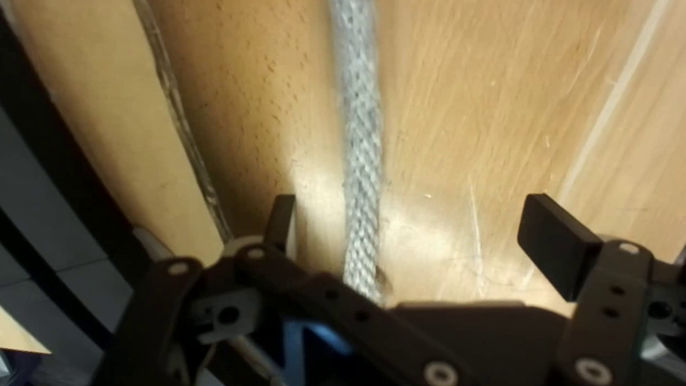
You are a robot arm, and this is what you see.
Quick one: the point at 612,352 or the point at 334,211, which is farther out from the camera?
The point at 334,211 is further.
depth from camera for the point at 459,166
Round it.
The point at 459,166 sits about 8 inches away.
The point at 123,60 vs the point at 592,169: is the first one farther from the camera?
no
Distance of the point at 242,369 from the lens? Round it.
Around 8 inches.
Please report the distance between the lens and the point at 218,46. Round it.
7 inches from the camera.
